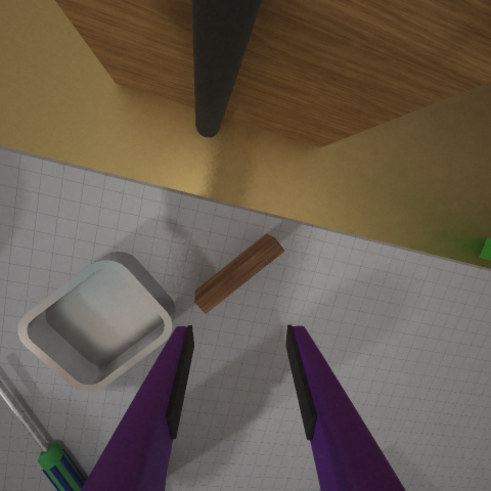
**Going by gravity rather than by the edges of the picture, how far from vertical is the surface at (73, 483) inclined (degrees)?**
37

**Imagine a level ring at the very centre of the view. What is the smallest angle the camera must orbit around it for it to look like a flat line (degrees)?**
74

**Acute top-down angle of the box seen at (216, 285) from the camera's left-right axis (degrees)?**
37

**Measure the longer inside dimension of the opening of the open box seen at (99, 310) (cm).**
6.4

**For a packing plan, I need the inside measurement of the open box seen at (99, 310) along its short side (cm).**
5.4

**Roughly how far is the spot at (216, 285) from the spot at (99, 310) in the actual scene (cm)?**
7.9

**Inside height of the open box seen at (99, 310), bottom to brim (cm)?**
1.8

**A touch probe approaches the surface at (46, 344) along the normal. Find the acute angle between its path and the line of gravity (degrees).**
90

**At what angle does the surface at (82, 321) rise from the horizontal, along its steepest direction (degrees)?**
0

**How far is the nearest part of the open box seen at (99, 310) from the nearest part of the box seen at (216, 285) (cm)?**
1.7

